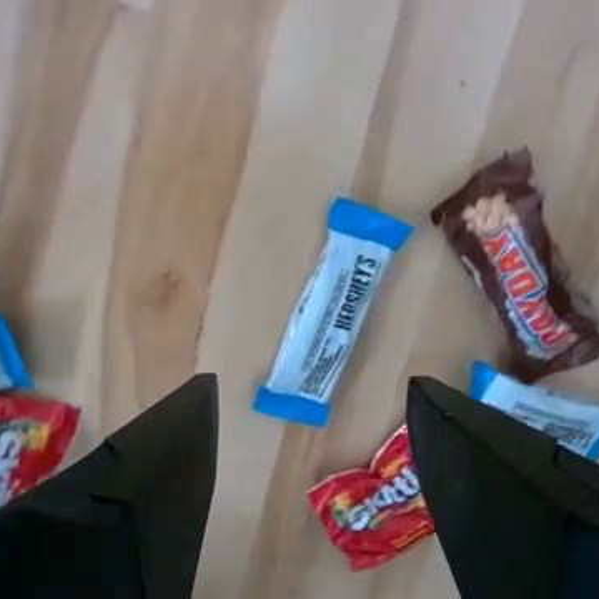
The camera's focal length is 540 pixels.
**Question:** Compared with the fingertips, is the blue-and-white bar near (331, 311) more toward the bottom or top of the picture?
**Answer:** top

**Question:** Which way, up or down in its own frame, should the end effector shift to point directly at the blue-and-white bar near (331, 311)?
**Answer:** down

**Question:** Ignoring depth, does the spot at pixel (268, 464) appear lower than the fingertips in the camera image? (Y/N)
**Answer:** Y

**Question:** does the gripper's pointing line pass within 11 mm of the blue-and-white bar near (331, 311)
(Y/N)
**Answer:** N

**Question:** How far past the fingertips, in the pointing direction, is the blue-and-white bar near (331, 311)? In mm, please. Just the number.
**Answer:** 105

